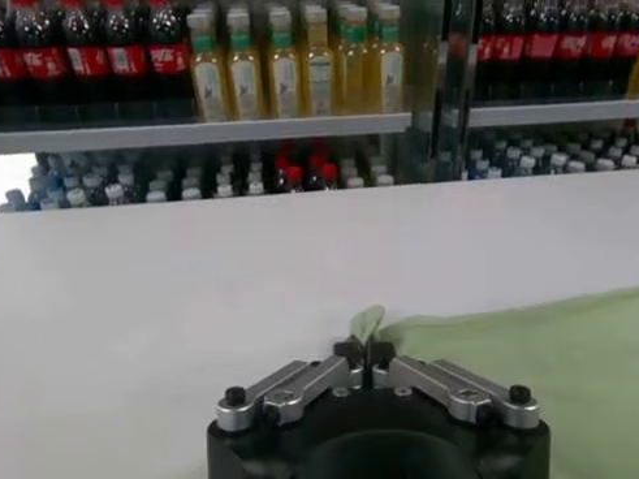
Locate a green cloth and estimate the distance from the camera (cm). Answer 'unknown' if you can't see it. (367,322), 24 centimetres
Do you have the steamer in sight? no
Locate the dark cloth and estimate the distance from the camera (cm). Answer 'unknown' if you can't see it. unknown
